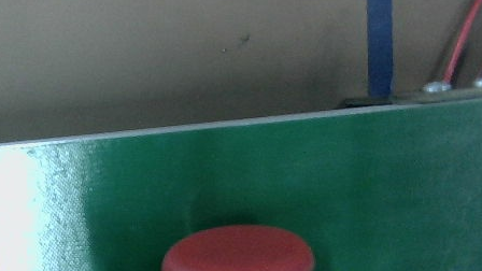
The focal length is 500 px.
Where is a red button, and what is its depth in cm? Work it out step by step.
Location: (230, 266)
Endpoints: (162, 266), (313, 266)
Apparent span = 313 − 162 = 151 px
Real span ≈ 4.1 cm
Depth = focal length × real span ÷ apparent span = 500 × 4.1 ÷ 151 = 13.6 cm
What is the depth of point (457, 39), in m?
0.20
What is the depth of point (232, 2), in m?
0.21
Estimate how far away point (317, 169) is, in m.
0.15
